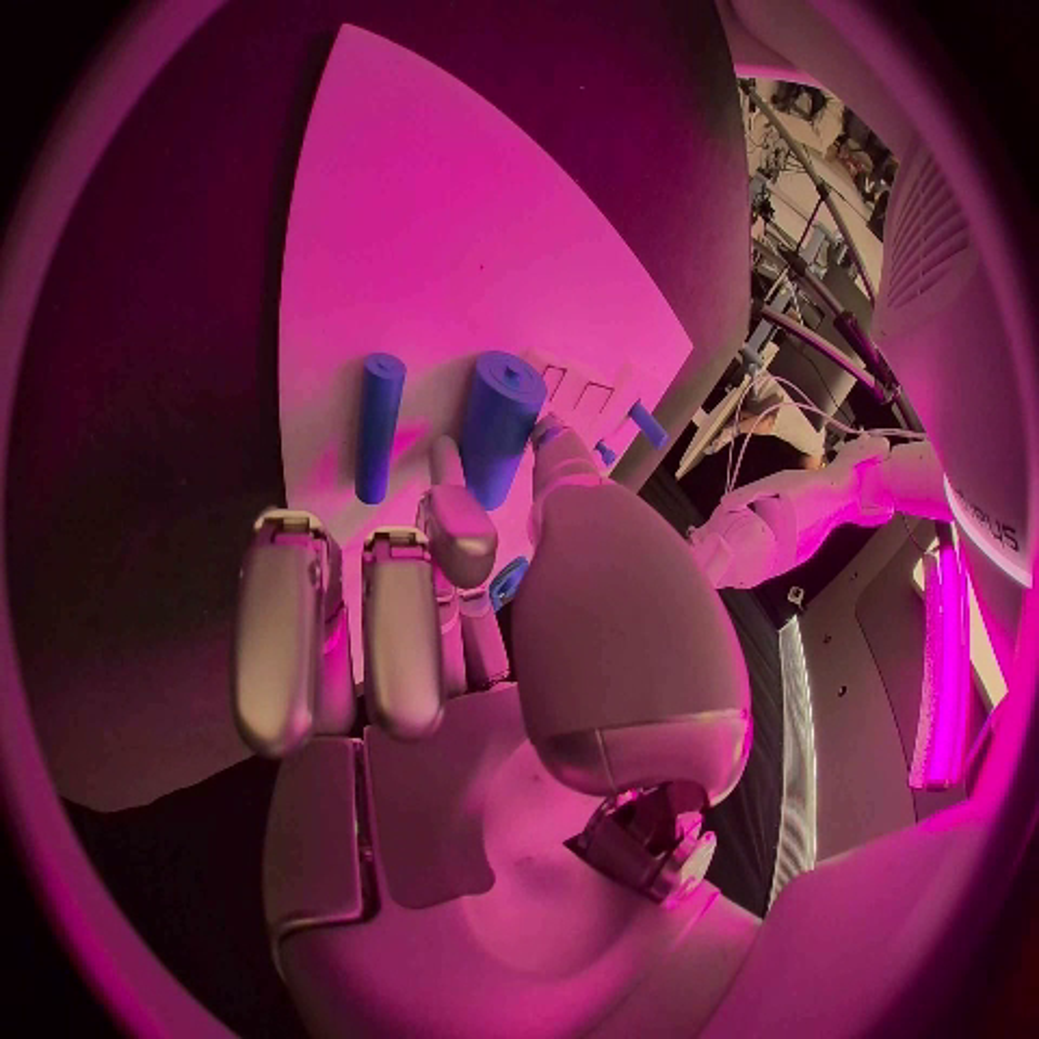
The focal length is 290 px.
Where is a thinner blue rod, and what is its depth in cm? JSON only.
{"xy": [377, 425], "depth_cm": 9.5}
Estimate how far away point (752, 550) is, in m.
0.301
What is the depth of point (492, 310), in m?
0.111
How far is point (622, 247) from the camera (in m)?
0.127
